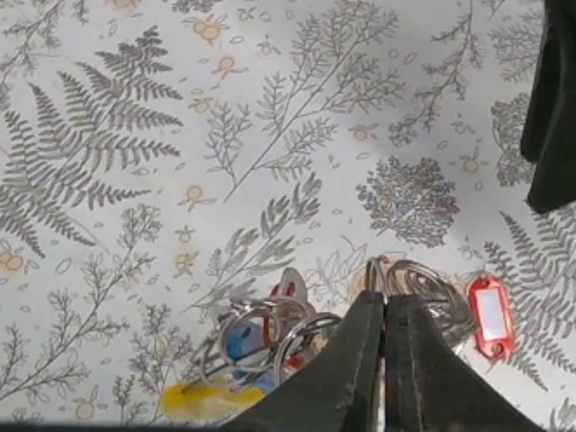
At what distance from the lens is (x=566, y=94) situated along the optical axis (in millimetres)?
263

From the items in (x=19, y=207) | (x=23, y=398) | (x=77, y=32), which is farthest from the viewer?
(x=77, y=32)

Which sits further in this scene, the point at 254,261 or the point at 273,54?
the point at 273,54

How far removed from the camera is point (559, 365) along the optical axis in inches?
14.92

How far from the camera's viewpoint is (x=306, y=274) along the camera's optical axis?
0.400 m

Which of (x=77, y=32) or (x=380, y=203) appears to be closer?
(x=380, y=203)

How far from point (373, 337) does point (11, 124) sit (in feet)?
1.229

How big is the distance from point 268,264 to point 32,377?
0.459ft

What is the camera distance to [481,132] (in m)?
0.422

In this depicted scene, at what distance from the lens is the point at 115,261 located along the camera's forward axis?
406 millimetres

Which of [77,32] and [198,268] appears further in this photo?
[77,32]

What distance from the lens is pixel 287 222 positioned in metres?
0.409

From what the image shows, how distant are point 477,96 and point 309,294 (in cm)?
16.9

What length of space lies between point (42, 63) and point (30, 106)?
30mm

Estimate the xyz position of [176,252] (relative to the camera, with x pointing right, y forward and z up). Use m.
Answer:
(-0.063, 0.407, -0.021)

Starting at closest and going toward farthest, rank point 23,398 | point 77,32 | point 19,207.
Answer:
point 23,398, point 19,207, point 77,32

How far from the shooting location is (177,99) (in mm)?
434

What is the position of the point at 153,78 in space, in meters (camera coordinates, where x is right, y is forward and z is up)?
(-0.082, 0.439, 0.085)

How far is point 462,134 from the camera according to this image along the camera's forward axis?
0.422 metres

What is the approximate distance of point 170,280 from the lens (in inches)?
15.83

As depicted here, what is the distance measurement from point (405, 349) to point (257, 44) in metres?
0.367

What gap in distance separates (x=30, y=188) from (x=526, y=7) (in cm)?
33.8

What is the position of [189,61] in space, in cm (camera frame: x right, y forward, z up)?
(-6.0, 44.1, 9.7)
